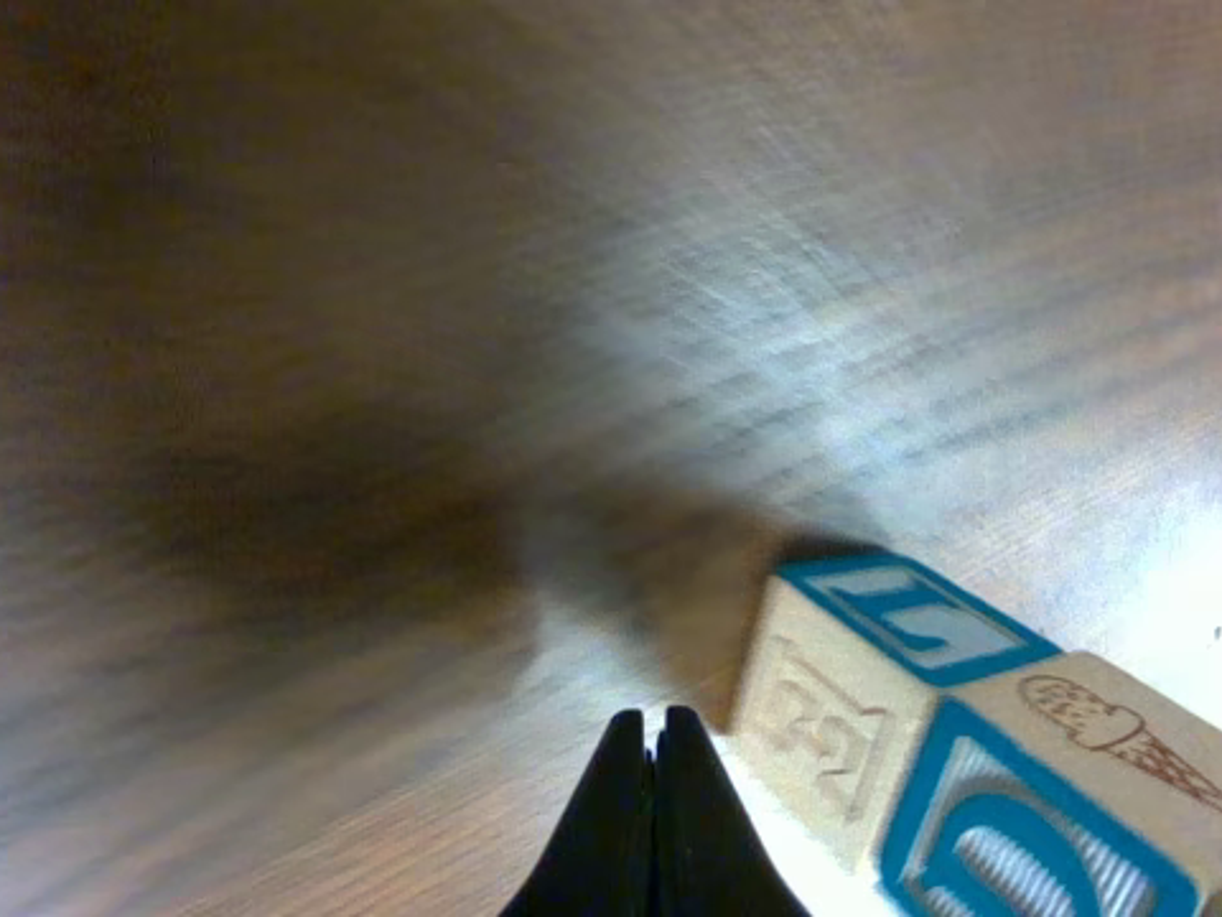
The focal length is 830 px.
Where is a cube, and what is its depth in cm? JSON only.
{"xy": [877, 635], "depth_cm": 10.5}
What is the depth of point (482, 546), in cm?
9.1
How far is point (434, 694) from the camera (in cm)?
9.5
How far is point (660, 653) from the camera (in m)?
0.114
